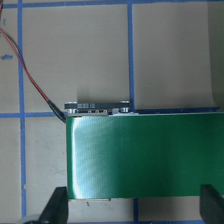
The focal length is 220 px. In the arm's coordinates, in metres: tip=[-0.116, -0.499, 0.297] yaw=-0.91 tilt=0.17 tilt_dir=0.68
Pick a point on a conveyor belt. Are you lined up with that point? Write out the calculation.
Conveyor belt: pixel (160, 154)
Where the gripper would land: (123, 151)
Offset right in the picture ≈ 0.066 m
Offset up in the picture ≈ -0.006 m
Picture right, in the arm's axes = (cos(yaw), sin(yaw)) = (cos(-0.91), sin(-0.91)) = (0.614, -0.790)
Picture up, in the arm's axes = (-sin(yaw), cos(yaw)) = (0.790, 0.614)
Move = offset right · picture right + offset up · picture up = 0.066 · (0.614, -0.790) + (-0.006) · (0.790, 0.614) = (0.036, -0.056) m
New position = tip + move = (-0.116, -0.499) + (0.036, -0.056) = (-0.080, -0.555) m
Length of the move = √(0.036² + (-0.056)²) = 0.067 m
Lined up (within 0.02 m)? 0.067 ≥ 0.02, so no
